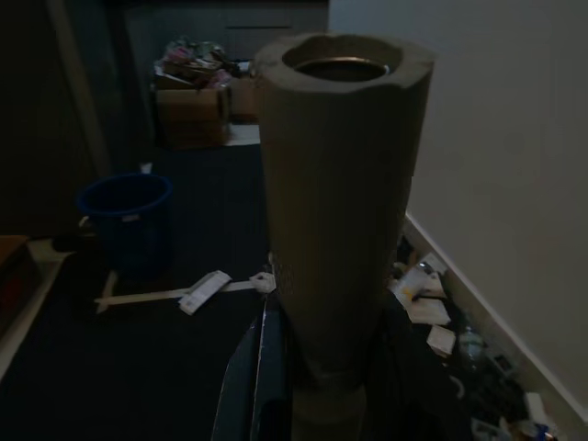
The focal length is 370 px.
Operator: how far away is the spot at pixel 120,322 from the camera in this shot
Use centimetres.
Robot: 87.1
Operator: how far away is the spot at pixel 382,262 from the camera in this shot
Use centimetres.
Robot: 6.6
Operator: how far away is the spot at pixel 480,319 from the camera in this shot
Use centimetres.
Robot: 83.0
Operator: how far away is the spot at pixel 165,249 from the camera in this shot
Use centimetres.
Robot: 100.7
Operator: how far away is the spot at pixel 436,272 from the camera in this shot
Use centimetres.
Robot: 93.9
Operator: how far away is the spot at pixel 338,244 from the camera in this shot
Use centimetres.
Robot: 6.1
